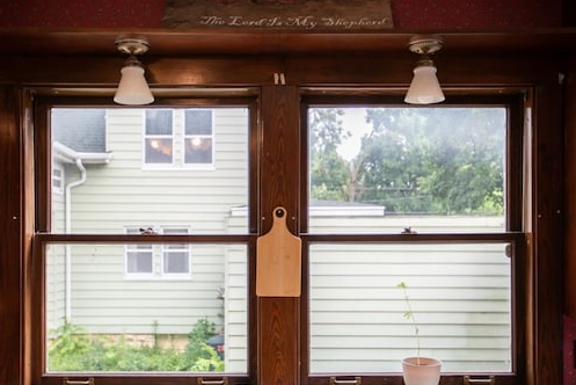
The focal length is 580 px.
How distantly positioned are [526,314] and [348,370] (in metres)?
0.70

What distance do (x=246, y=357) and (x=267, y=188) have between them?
0.65m

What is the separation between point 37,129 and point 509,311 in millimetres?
1917

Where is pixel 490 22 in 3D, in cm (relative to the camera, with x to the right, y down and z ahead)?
(75, -63, 216)

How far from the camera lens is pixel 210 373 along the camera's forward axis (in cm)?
217

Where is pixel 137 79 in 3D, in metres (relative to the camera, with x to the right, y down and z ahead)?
(-0.50, -0.37, 1.92)

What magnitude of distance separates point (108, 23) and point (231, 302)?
3.70ft

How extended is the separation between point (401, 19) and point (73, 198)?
1407mm

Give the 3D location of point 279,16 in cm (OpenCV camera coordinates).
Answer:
(-3, -63, 209)

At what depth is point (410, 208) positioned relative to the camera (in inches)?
87.8

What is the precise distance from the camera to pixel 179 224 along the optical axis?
2211mm

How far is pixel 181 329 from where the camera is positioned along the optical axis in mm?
2207

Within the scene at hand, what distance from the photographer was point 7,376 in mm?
2079

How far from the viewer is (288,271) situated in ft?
6.87

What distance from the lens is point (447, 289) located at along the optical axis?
87.2 inches

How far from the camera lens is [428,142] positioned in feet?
7.33

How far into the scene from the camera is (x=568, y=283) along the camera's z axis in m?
2.06

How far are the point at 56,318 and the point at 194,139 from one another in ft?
2.82
